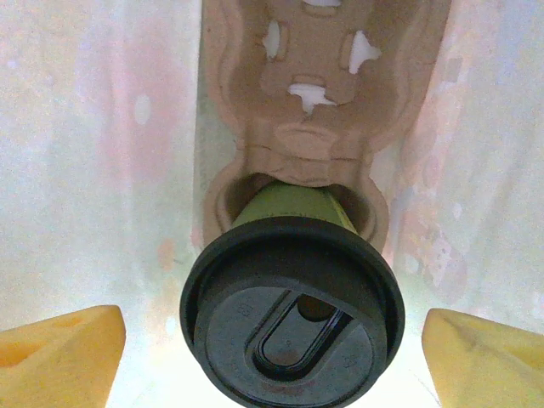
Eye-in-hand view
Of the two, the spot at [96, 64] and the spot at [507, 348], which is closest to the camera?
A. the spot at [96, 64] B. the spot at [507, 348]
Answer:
B
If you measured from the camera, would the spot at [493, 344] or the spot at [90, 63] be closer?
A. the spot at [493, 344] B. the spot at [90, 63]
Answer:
A
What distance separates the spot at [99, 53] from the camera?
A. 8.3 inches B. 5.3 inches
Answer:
B
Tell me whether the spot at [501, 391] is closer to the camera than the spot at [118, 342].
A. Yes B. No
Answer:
A
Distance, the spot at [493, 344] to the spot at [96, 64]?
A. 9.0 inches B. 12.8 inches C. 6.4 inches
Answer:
C
